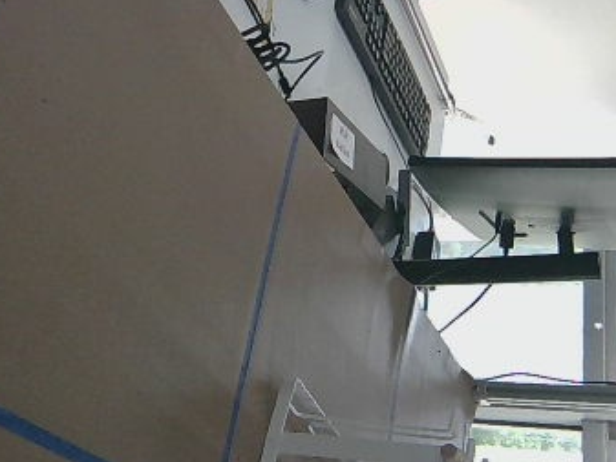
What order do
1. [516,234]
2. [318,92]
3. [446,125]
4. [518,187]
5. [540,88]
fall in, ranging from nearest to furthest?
[518,187]
[318,92]
[516,234]
[446,125]
[540,88]

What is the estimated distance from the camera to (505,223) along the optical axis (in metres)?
1.301

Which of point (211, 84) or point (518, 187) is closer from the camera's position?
point (211, 84)

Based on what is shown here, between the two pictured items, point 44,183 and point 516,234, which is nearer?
point 44,183

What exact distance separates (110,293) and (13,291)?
0.095 meters

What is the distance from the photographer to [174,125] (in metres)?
0.658

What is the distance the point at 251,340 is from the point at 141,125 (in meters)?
0.241

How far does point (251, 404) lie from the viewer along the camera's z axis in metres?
0.761

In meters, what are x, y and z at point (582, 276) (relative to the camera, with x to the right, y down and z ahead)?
(0.387, 0.064, 1.245)

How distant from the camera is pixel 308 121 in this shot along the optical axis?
1044mm

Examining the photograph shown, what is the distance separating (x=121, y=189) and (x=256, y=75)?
244mm

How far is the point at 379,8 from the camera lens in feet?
4.580

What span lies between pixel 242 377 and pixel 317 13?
2.064ft

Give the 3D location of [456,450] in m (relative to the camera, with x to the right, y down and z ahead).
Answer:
(0.120, 0.179, 0.719)

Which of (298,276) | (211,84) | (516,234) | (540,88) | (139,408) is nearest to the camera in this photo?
(139,408)

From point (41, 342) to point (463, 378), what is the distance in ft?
3.383

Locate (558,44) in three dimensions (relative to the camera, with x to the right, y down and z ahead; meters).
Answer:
(0.735, -0.551, 2.547)

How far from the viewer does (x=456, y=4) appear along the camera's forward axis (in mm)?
2441

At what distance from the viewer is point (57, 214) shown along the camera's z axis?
0.528 metres

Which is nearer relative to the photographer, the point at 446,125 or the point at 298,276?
the point at 298,276

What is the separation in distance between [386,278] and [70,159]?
0.629 m

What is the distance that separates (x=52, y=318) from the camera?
1.712ft

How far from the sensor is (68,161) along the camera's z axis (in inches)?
21.27
